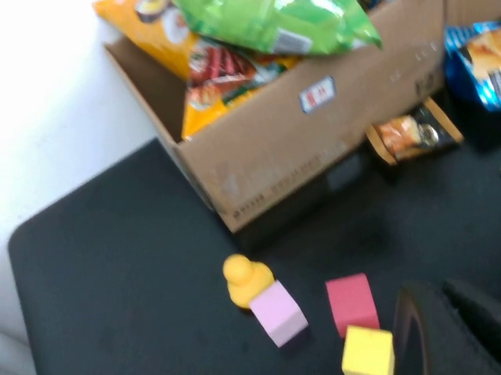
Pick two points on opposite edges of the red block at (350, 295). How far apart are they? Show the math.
True span ~ 4.2 cm
Edges: (345, 277), (358, 325)
Span in the image = sqrt((358 - 345)**2 + (325 - 277)**2) = 50 px
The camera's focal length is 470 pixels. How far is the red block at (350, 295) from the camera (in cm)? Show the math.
Depth = focal length * true span / span in the image = 470 * 4.2 / 50 = 39.5 cm
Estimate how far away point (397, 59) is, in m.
0.48
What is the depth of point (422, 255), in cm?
44.4
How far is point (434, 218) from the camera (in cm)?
46.2
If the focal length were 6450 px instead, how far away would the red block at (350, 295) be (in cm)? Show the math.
Depth = focal length * true span / span in the image = 6450 * 4.2 / 50 = 541.8 cm
